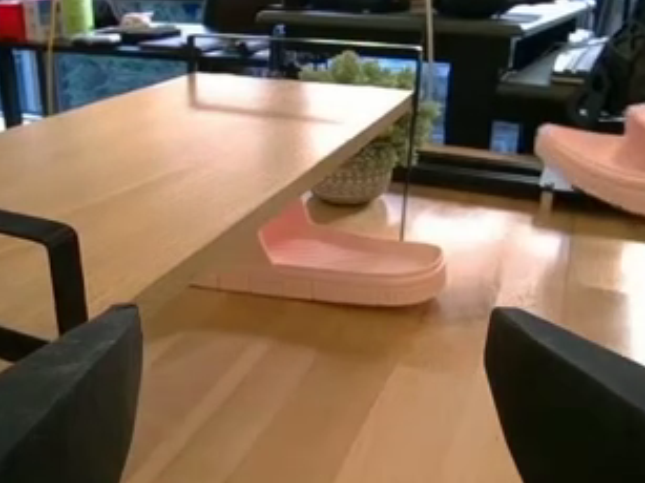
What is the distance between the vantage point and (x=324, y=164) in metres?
0.373

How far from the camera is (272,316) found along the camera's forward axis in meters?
0.512

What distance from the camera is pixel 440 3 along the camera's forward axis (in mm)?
1142

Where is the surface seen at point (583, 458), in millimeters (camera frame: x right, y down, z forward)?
(31, 26, 85)

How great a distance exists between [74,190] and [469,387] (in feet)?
0.892

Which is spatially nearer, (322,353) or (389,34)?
(322,353)

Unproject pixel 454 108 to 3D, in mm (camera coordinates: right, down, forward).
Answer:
(212, -217, 1121)

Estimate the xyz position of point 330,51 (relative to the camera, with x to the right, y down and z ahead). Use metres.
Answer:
(0.012, -0.323, 1.150)

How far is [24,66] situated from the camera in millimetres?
2946

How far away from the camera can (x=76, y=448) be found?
76mm

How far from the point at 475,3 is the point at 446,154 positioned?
14.55 inches

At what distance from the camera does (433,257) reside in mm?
548

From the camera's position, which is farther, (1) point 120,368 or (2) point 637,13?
(2) point 637,13

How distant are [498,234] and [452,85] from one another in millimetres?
495

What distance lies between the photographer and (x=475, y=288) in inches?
22.31

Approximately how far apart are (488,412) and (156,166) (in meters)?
0.242

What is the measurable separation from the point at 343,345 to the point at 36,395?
1.360ft

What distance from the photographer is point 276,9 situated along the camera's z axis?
4.123 ft

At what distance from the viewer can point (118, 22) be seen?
108.41 inches

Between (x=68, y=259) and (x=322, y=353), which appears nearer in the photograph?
(x=68, y=259)

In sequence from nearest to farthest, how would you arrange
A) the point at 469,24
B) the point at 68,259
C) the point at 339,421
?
the point at 68,259 < the point at 339,421 < the point at 469,24

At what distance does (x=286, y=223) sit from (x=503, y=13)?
0.712 metres

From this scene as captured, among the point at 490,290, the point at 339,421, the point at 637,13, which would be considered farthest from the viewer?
the point at 637,13
